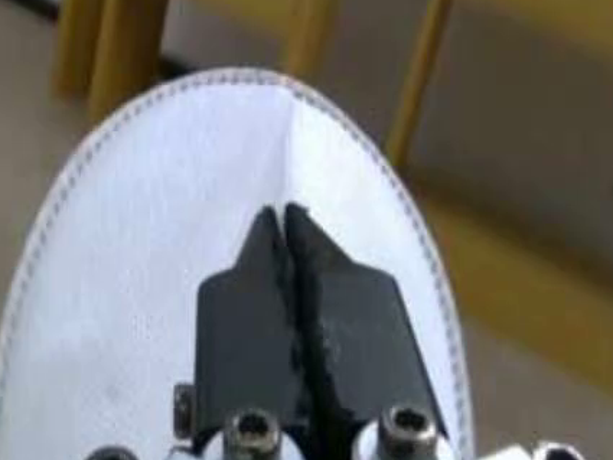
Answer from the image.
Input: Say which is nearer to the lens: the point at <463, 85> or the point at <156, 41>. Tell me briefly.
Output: The point at <156, 41> is in front.
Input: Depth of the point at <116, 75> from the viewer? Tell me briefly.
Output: That's 4 feet.
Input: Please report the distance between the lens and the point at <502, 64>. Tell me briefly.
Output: 6 feet or so.
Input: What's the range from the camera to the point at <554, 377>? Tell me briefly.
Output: It's about 4 feet away.
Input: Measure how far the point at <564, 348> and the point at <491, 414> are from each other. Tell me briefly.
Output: It comes to 1 foot.
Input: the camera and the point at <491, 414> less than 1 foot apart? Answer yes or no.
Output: No
